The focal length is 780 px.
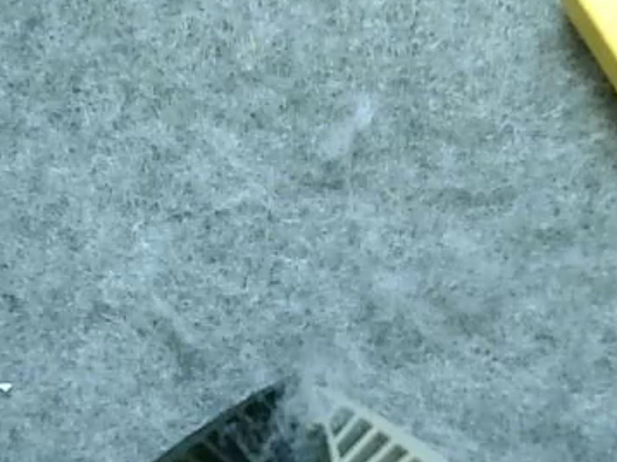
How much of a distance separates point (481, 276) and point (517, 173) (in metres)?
0.02

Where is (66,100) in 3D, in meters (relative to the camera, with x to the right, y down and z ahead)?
(-0.047, -0.025, 0.157)

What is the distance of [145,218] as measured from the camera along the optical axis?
14.9 cm

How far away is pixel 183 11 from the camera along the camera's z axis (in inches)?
6.06

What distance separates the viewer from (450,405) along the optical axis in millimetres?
131

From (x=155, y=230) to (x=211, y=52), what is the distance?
35 millimetres

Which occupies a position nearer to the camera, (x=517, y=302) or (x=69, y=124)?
(x=517, y=302)

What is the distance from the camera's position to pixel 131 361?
0.14 m

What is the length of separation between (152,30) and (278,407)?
3.07 inches

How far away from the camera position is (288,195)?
0.14 metres

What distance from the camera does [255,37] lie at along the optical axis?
0.490 ft

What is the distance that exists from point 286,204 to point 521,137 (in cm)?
4.3

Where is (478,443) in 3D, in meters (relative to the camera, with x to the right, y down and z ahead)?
(0.029, 0.036, 0.128)

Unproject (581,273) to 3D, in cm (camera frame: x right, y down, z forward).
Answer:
(4.6, 0.7, 13.0)

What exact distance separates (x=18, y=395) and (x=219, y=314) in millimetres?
44

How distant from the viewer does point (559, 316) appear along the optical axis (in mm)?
129

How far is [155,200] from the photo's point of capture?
5.85 inches

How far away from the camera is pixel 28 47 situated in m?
0.16

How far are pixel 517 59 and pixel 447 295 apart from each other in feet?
0.14
